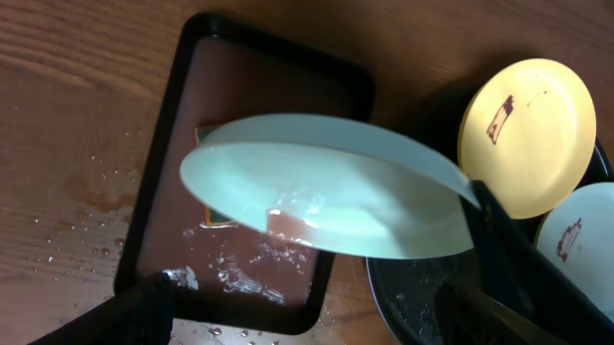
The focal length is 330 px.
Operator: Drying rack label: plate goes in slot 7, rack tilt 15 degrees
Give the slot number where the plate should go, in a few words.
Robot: slot 7
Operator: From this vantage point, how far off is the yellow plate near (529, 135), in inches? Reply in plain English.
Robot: The distance from the camera to the yellow plate near (529, 135) is 15.5 inches.
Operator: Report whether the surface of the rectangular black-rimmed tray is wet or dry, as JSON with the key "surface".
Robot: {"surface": "wet"}
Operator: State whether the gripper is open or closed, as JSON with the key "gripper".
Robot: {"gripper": "closed"}
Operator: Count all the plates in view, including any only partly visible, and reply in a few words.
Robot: three plates
